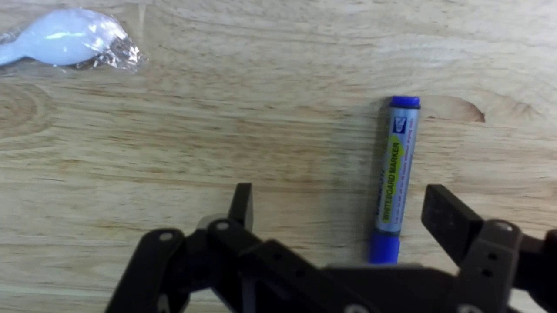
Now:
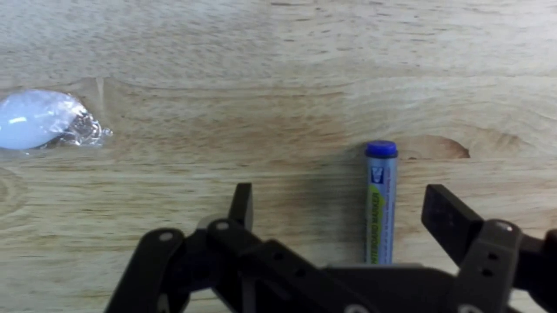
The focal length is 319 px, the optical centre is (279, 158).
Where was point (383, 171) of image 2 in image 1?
[405, 121]
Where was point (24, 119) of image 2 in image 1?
[67, 33]
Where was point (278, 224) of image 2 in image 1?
[297, 170]
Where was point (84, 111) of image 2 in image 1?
[124, 35]
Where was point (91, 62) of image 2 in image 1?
out of view
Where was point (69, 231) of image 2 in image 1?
[93, 158]
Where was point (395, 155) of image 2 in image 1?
[418, 107]
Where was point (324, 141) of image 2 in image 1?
[350, 91]
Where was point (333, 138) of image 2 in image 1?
[359, 89]
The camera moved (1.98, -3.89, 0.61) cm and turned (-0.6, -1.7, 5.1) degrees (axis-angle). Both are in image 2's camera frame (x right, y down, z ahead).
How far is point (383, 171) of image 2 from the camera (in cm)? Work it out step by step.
In image 1: (405, 121)
Lens distortion: small
With the camera's turn undone = (405, 121) rotated by (0.6, 1.7, -5.1) degrees = (412, 106)
Shift in y = 106 − 171 = -65 px
Pixels from centre = 106 − 158 = -52 px
Depth = (focal length × move down − pixels from centre × move ahead) / shift = (319 × (-3.89) − (-52) × 0.61) / (-65) = (-1240.91 − (-31.72)) / (-65) = -1209.19 / (-65) = 18.6 cm
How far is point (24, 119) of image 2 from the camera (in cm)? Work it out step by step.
In image 1: (67, 33)
Lens distortion: small
With the camera's turn undone = (67, 33) rotated by (0.6, 1.7, -5.1) degrees = (69, 50)
Shift in y = 50 − 119 = -69 px
Pixels from centre = 50 − 158 = -108 px
Depth = (focal length × move down − pixels from centre × move ahead) / shift = (319 × (-3.89) − (-108) × 0.61) / (-69) = (-1240.91 − (-65.88)) / (-69) = -1175.03 / (-69) = 17.0 cm
